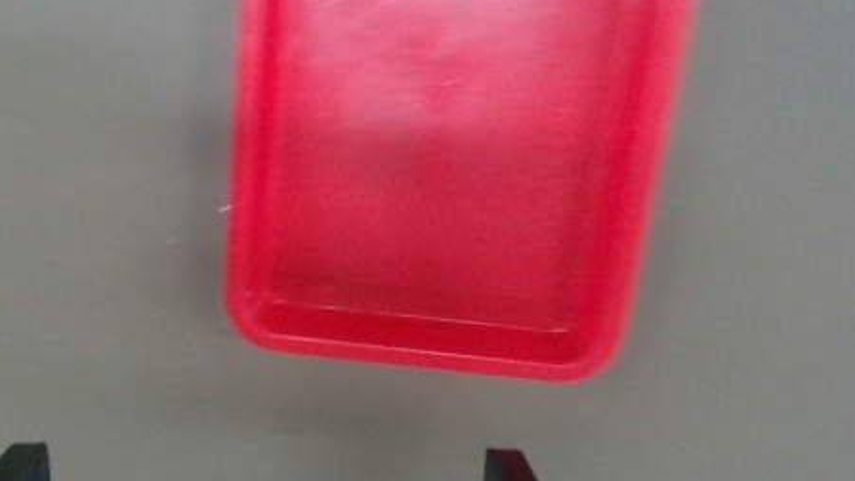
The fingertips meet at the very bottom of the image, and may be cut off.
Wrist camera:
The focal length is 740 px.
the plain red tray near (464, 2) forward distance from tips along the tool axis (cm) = 31.6
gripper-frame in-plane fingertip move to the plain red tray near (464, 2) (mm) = right 102 / up 146
